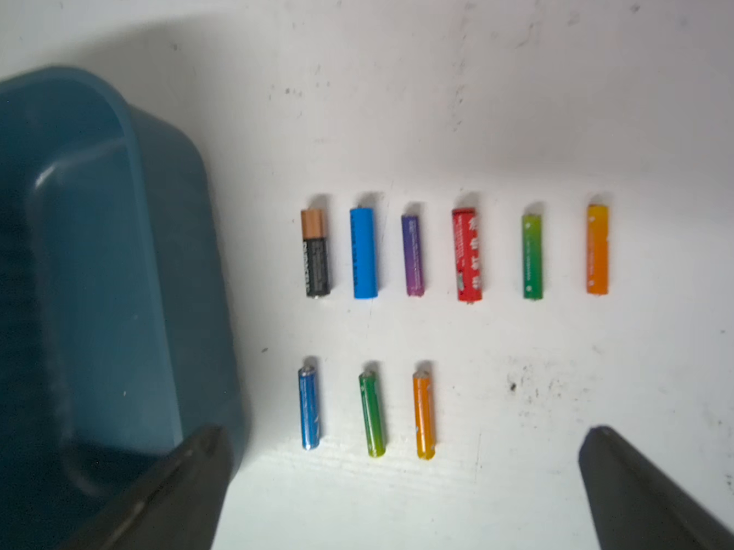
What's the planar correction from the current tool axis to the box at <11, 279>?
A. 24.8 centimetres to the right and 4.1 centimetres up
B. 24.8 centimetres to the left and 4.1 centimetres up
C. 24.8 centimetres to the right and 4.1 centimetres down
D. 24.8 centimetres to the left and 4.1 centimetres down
D
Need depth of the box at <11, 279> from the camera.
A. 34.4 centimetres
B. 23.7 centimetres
B
